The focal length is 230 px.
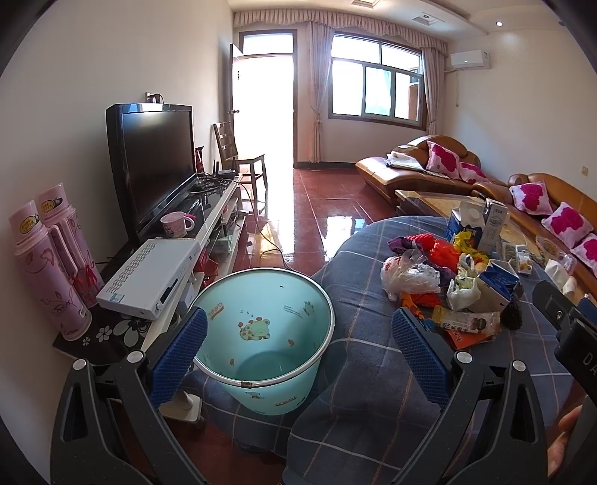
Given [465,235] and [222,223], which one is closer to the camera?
[465,235]

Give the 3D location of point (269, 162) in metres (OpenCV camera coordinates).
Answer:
(-0.469, -1.354, 3.566)

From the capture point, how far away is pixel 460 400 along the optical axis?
41 mm

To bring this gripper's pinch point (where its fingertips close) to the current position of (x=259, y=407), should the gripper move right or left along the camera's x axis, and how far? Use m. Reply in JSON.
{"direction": "left", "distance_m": 0.064}

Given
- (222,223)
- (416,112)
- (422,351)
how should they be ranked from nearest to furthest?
1. (422,351)
2. (222,223)
3. (416,112)

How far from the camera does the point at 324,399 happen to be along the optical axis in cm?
24.6

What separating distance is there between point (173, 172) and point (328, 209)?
5.012 ft

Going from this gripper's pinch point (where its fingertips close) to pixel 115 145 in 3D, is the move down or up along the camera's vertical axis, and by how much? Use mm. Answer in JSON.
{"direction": "up", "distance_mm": 349}

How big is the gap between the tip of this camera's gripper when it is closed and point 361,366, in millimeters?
164

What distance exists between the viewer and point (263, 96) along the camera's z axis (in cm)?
301.9

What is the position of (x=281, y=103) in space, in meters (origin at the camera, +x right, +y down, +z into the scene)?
(-0.276, -2.211, 3.115)

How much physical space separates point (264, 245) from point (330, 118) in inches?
105.46

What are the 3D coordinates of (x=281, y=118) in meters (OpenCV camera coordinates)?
(-0.278, -1.997, 3.236)

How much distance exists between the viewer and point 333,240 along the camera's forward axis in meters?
1.739

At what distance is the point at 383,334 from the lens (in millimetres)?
264

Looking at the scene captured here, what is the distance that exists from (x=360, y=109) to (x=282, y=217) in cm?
260.2

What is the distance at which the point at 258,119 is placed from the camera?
10.533 ft

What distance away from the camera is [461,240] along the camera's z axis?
0.405 meters

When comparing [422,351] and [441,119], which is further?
[441,119]

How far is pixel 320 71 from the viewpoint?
2.769 meters

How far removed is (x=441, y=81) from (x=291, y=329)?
15.360 ft

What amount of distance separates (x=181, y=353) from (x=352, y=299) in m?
0.278

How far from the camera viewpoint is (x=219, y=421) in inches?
13.65

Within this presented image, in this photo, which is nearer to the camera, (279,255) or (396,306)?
(396,306)

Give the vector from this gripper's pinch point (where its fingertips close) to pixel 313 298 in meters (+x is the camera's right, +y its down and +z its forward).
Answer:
(0.025, 0.053, 0.244)

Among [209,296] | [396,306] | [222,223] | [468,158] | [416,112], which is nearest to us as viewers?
[396,306]

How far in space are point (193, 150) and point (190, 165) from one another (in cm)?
10.9
